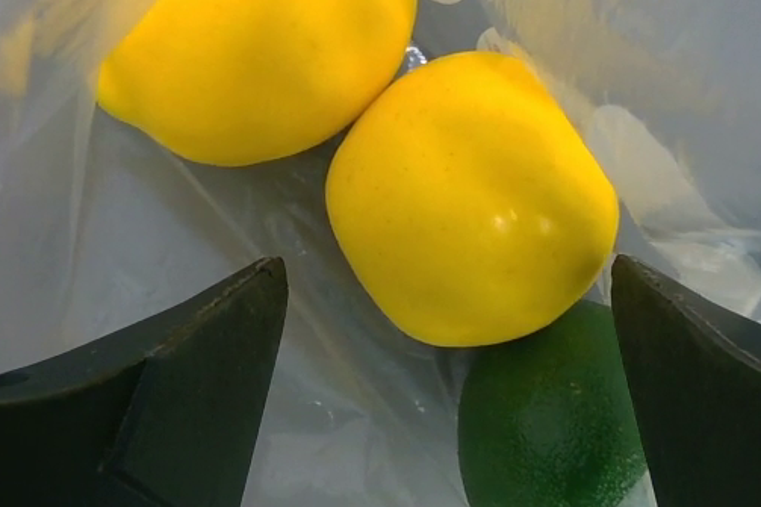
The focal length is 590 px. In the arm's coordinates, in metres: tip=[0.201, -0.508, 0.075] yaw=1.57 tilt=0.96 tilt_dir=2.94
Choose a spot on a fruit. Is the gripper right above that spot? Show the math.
Fruit: at (472, 208)
Going straight down, the gripper lands at: (445, 270)
Offset right in the picture ≈ 0.004 m
Offset up in the picture ≈ 0.015 m
Picture right, in the arm's axes = (cos(yaw), sin(yaw)) = (cos(1.57), sin(1.57)) = (0.001, 1.000)
Picture up, in the arm's axes = (-sin(yaw), cos(yaw)) = (-1.000, 0.001)
Move = offset right · picture right + offset up · picture up = 0.004 · (0.001, 1.000) + 0.015 · (-1.000, 0.001) = (-0.015, 0.004) m
Target = tip + move = (0.201, -0.508) + (-0.015, 0.004) = (0.186, -0.504) m
Length of the move = √((-0.015)² + 0.004²) = 0.016 m
Lined up (within 0.02 m)? 0.016 < 0.02, so yes
